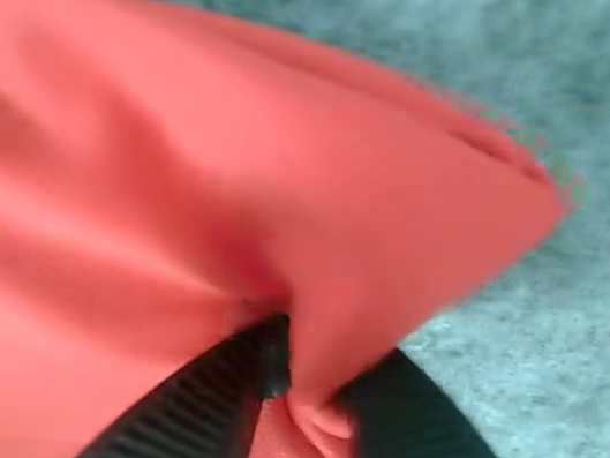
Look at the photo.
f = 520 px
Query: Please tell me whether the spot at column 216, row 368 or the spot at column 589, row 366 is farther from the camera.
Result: the spot at column 589, row 366
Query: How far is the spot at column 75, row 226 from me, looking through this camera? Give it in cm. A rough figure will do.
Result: around 13 cm
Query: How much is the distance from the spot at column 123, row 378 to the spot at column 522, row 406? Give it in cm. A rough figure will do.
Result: around 11 cm
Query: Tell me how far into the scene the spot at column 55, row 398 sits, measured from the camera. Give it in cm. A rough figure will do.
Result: around 15 cm
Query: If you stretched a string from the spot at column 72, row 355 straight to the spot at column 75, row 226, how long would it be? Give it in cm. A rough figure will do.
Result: around 4 cm
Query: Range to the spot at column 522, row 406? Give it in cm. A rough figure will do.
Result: around 14 cm
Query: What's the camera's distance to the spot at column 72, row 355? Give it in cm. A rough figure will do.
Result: around 14 cm
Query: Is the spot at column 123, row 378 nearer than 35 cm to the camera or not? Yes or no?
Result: yes
